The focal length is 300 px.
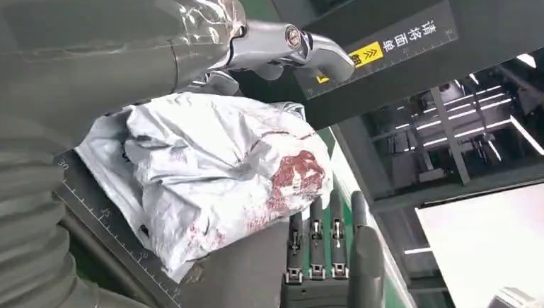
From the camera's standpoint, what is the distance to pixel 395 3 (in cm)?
34.8

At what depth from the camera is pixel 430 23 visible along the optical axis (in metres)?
0.347

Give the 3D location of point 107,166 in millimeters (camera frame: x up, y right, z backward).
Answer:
(-10, -132, -240)

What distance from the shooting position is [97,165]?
0.772 feet

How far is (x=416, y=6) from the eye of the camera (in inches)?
13.50

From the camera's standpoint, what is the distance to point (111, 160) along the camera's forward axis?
0.243 m

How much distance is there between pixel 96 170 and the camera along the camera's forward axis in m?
0.234

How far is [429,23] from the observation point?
1.139ft

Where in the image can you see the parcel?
(207, 173)

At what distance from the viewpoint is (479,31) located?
33.9cm
